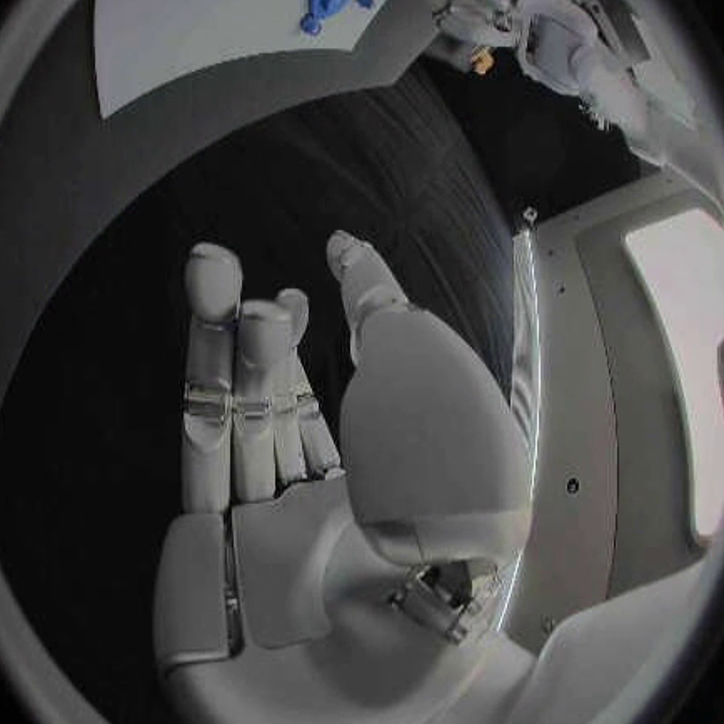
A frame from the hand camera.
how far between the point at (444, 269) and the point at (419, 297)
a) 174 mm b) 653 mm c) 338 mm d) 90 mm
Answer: c
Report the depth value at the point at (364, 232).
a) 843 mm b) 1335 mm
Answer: a
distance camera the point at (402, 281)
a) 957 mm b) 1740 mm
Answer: a
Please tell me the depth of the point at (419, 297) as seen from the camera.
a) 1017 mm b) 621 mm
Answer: a
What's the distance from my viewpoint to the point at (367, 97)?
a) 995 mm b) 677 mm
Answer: a
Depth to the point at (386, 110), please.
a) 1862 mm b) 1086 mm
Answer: b
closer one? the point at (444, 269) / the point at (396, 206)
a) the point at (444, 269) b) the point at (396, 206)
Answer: b
